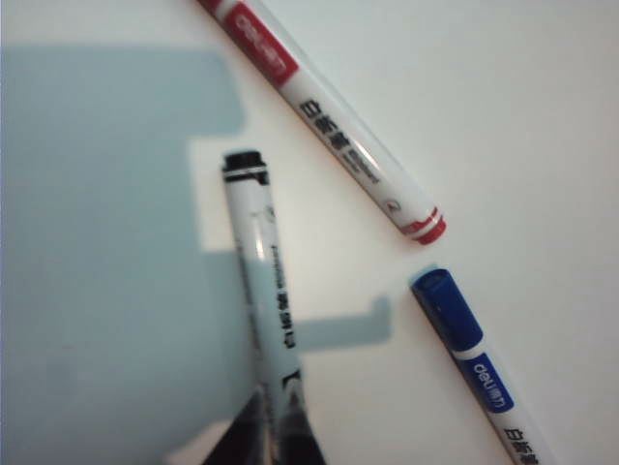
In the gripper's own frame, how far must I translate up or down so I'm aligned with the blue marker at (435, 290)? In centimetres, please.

down 2.1 centimetres

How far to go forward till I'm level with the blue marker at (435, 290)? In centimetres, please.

7.2 centimetres

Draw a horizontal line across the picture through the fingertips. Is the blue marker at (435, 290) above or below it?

above

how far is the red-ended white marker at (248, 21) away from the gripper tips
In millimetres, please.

118 millimetres

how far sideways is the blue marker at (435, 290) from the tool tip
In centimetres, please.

right 5.4 centimetres

